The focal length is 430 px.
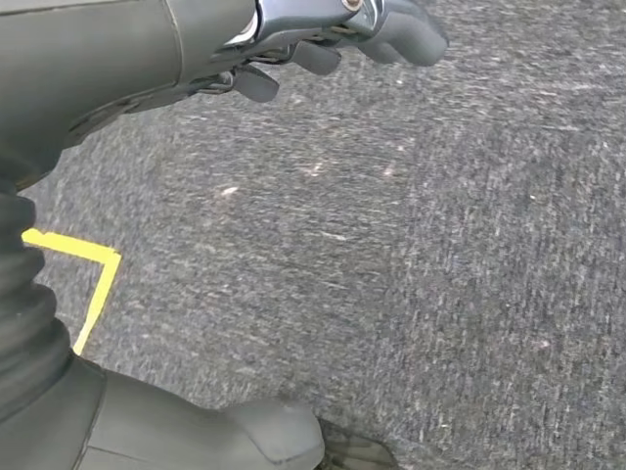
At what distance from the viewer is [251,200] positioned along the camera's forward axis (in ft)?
1.722

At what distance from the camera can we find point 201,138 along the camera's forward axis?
1.885ft

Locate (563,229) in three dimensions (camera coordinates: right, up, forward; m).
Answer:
(0.247, 0.005, 0.412)

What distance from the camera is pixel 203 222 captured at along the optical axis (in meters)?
0.536

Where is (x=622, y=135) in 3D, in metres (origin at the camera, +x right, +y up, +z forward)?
(0.313, 0.100, 0.420)

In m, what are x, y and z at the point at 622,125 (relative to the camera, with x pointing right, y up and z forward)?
(0.314, 0.111, 0.422)

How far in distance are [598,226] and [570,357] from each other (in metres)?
0.129

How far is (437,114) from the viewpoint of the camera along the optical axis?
0.485 m

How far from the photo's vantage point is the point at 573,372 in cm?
37.6

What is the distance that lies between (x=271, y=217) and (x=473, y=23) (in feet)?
1.105

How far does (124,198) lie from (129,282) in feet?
0.397

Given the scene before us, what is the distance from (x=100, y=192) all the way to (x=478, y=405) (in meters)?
0.547

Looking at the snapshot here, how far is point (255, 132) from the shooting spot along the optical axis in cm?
55.2

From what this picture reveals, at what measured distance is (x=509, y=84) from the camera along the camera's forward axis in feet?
1.540

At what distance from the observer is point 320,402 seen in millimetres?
433

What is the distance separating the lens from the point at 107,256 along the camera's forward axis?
1.860 ft

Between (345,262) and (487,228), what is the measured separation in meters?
0.152

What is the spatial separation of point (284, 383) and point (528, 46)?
0.464 m
